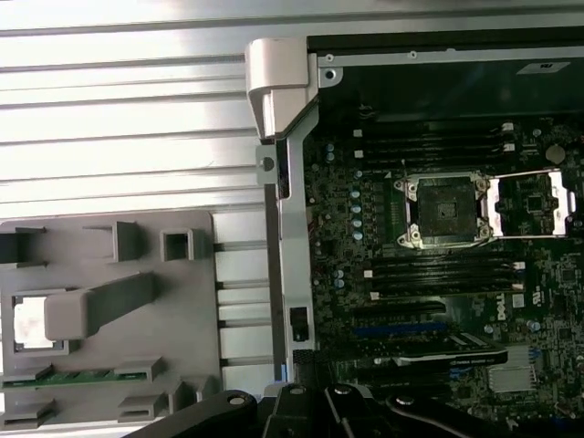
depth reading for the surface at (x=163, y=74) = 0.382 m
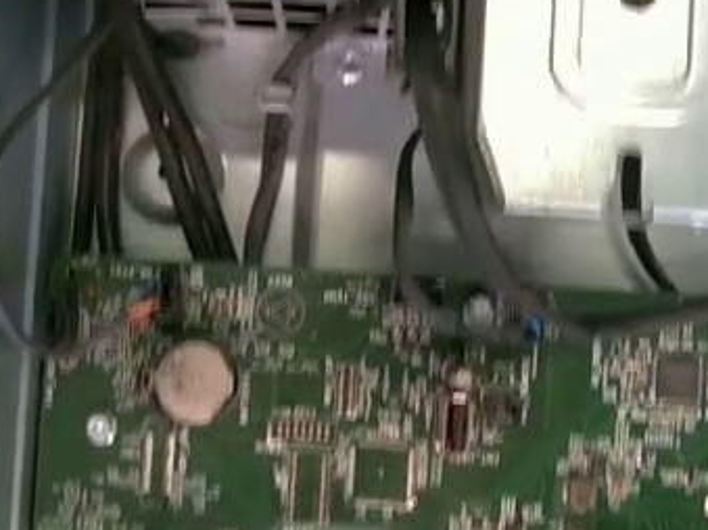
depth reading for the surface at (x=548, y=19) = 0.133 m
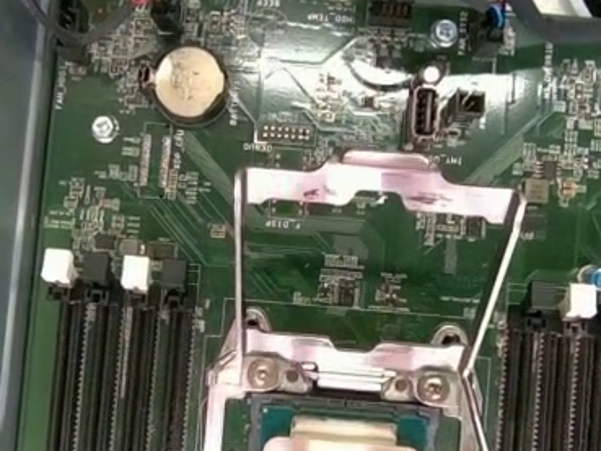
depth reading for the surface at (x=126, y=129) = 0.185 m
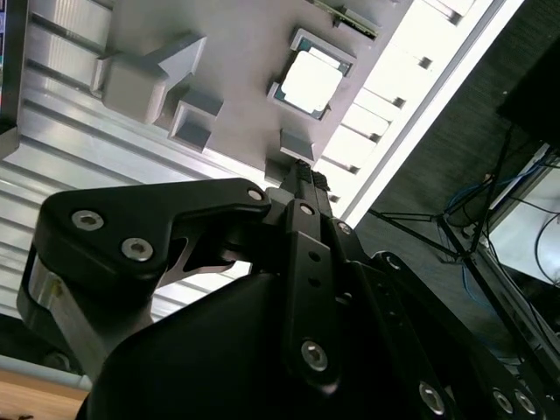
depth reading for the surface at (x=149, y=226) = 0.080 m
